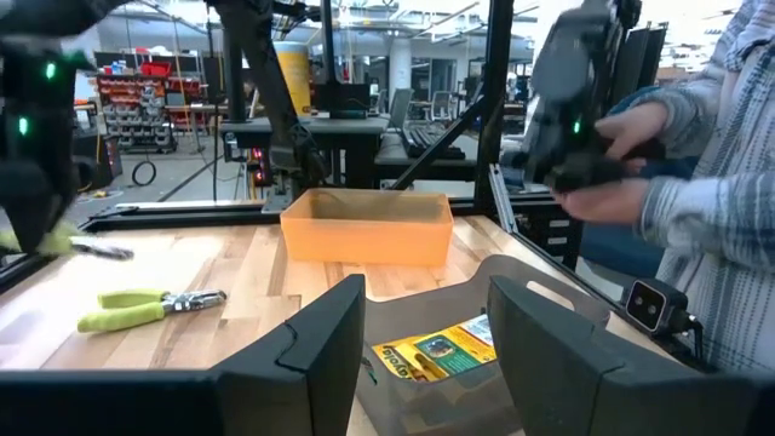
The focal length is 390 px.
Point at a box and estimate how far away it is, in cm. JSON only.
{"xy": [354, 225], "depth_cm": 55.9}
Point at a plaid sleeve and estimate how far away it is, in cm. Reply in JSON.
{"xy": [709, 216], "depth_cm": 30.7}
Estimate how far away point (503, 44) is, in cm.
73.6
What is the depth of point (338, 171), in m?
1.02
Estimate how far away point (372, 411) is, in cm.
29.9
